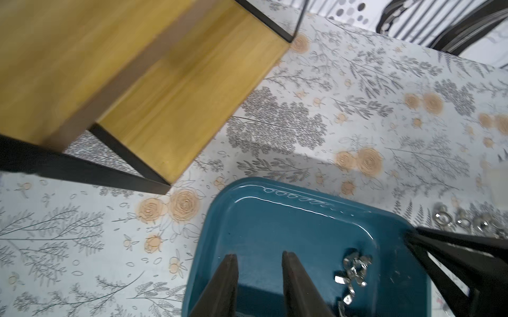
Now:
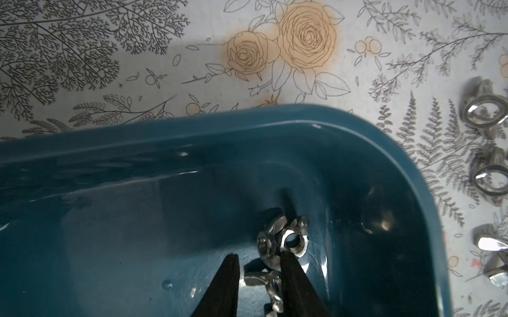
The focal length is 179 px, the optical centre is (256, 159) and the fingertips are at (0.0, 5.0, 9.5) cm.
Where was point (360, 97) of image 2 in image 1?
[388, 193]
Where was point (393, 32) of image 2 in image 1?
[404, 171]
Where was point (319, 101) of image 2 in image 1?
[370, 189]
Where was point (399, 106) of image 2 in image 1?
[404, 203]
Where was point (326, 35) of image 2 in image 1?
[376, 163]
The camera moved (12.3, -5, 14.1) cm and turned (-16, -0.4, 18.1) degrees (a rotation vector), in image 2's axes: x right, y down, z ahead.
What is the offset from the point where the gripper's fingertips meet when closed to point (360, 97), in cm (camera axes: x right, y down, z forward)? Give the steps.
In image 1: (388, 193)
Lens distortion: small, but non-square pixels can throw off triangulation
Depth by eye ~ 12.1 cm
Right of the camera ~ 7.0 cm
Down from the camera ~ -4.0 cm
From the fingertips = (right, down, depth) - fingertips = (7.0, -4.0, 12.1) - (0.0, 5.0, 9.5) = (7.0, -9.0, 2.6) cm
Would the fingertips close on that exact spot? no
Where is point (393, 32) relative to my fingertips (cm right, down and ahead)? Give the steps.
In image 1: (404, 171)
Lens distortion: small, but non-square pixels can throw off triangulation
Depth by eye ~ 12.2 cm
Right of the camera ~ 9.3 cm
Down from the camera ~ -8.1 cm
From the fingertips = (right, down, depth) - fingertips = (9.3, -8.1, 12.2) - (0.0, 5.0, 9.5) = (9.3, -13.1, 2.7) cm
Would the fingertips close on that exact spot? no
